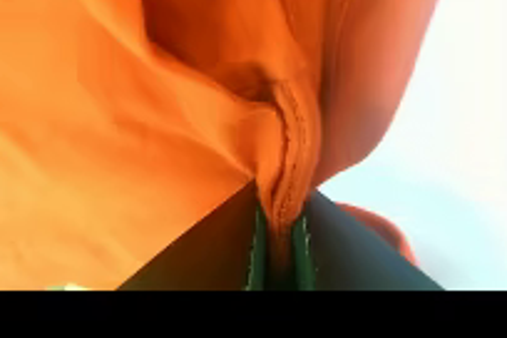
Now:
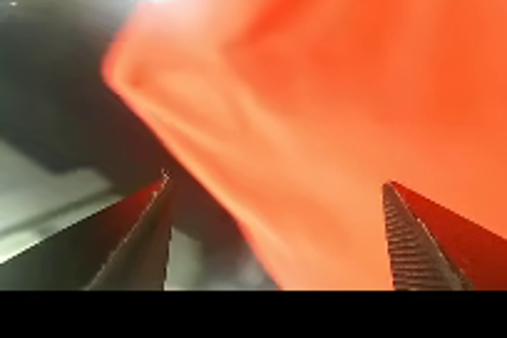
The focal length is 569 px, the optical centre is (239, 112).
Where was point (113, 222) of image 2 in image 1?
on the gripper
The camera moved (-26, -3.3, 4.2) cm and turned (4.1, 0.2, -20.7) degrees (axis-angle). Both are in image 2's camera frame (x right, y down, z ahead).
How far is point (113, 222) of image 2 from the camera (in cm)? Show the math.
Match in image 1: it moves with the camera, so can't triangulate
Depth by eye ≈ 13.1 cm
